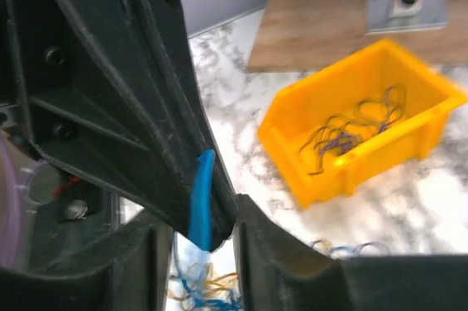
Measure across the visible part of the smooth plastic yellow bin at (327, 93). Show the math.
Physical span ~ 13.0 cm
Edges: (337, 62), (390, 168)
Span in the image = sqrt((390 - 337)**2 + (168 - 62)**2) = 119 px
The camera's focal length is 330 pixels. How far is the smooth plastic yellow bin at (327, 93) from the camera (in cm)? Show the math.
Depth = focal length * physical span / span in the image = 330 * 13.0 / 119 = 36.1 cm
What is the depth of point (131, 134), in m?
0.106
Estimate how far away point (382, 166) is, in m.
0.345
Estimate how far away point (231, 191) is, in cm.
10.9
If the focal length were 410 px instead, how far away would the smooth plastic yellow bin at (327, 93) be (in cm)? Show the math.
Depth = focal length * physical span / span in the image = 410 * 13.0 / 119 = 44.8 cm
